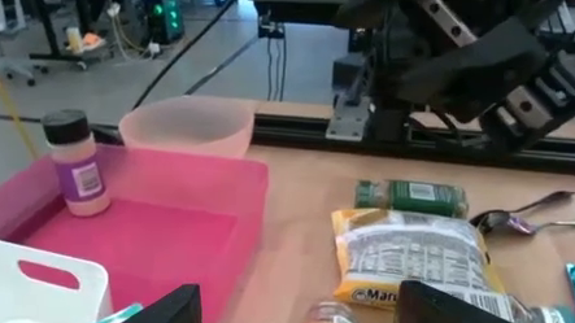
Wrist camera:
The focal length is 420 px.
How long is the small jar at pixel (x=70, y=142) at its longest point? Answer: 11.6 cm
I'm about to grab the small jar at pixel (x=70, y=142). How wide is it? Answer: 4.1 cm
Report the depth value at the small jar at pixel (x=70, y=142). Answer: 43.1 cm
